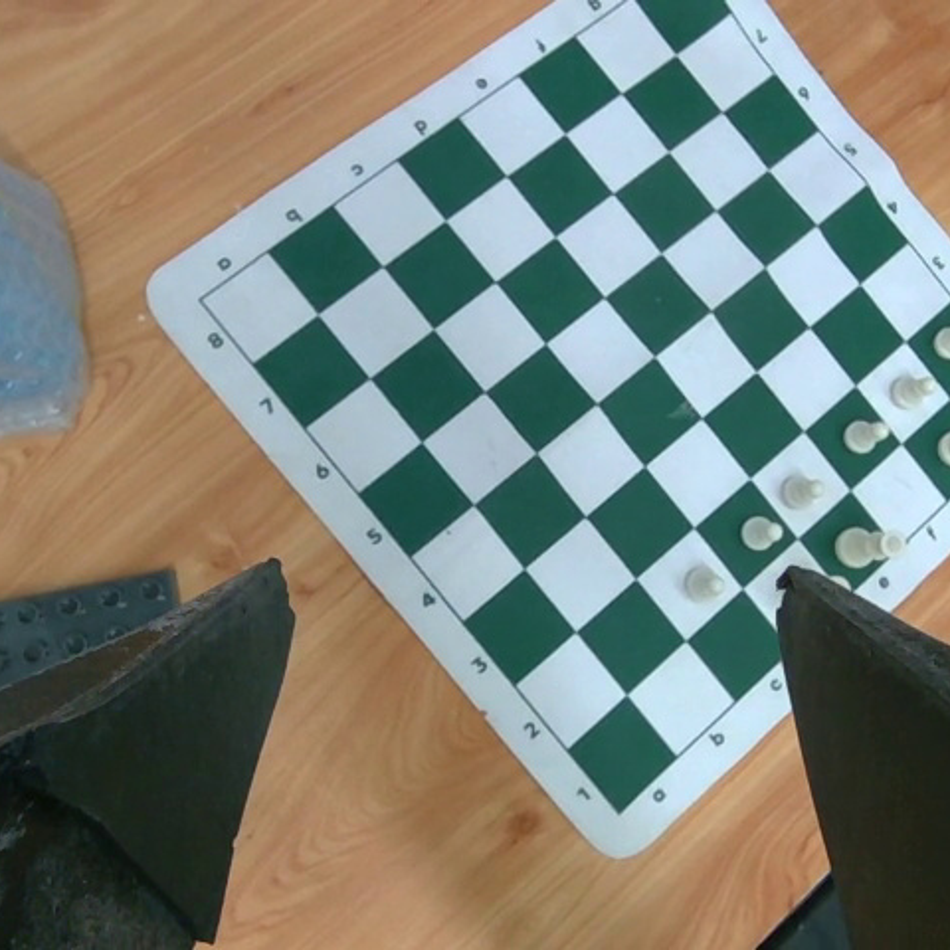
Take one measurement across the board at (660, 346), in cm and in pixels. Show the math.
Physical size ≈ 33.4 cm
Opposite edges: (374, 582), (888, 159)
Size in pixels = √((888 - 374)² + (582 - 159)²) = 666 px
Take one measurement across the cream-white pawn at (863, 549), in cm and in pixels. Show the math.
Physical size ≈ 3.4 cm
Opposite edges: (836, 549), (905, 549)
Size in pixels = 905 - 836 = 69 px
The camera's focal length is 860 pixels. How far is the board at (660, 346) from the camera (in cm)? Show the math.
Distance from the camera = focal length · physical size / size in pixels = 860 · 33.4 / 666 = 43.1 cm
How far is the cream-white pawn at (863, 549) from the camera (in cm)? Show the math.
Distance from the camera = focal length · physical size / size in pixels = 860 · 3.4 / 69 = 42.4 cm
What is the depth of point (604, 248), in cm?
41.1
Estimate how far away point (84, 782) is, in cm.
8.1
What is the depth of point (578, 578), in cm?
39.2
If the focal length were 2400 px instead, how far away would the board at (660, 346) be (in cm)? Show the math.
Distance from the camera = focal length · physical size / size in pixels = 2400 · 33.4 / 666 = 120.4 cm
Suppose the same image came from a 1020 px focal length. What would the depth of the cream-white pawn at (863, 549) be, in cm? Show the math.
Distance from the camera = focal length · physical size / size in pixels = 1020 · 3.4 / 69 = 50.3 cm
